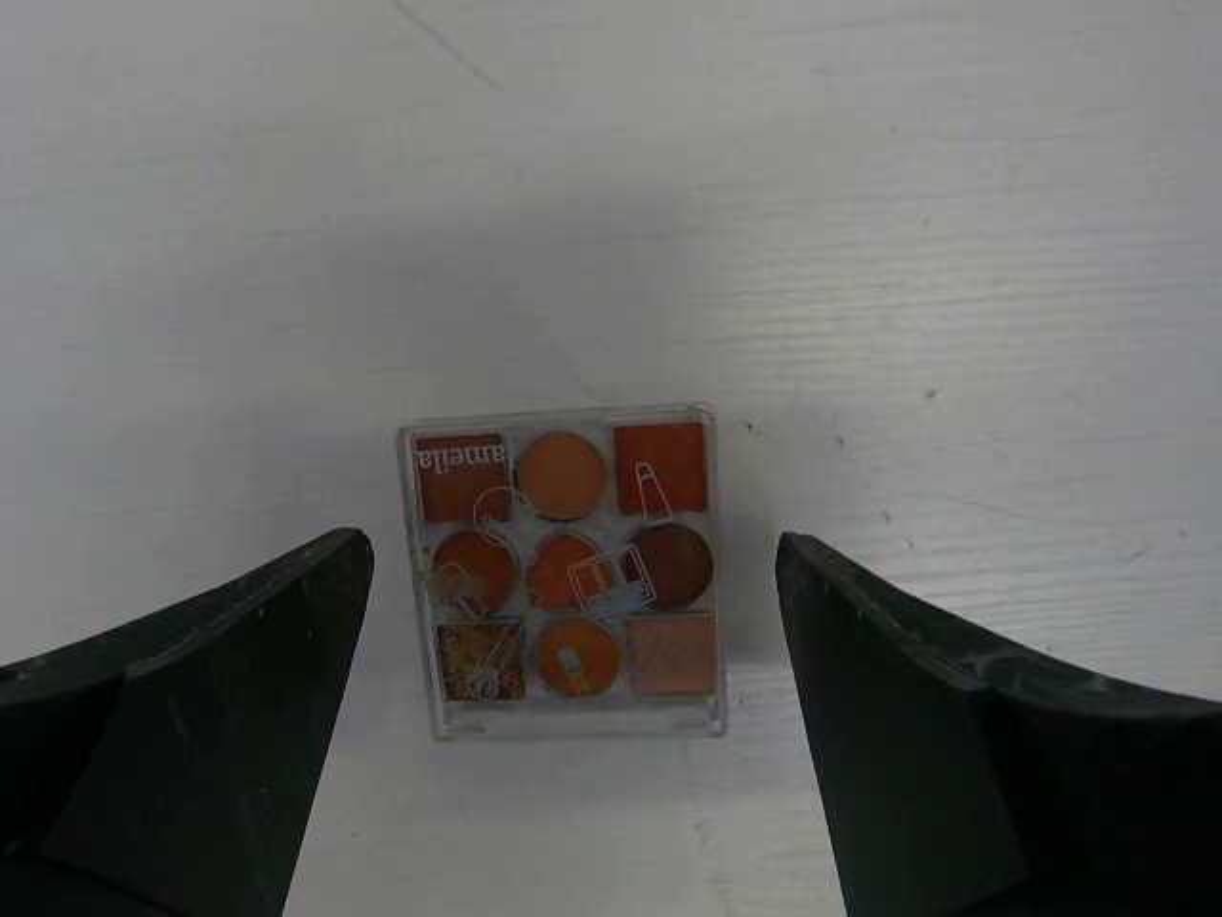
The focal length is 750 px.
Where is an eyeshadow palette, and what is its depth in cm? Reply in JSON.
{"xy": [562, 530], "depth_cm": 16.0}
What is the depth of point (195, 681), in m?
0.088
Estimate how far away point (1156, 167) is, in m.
0.140
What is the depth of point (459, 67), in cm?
14.8
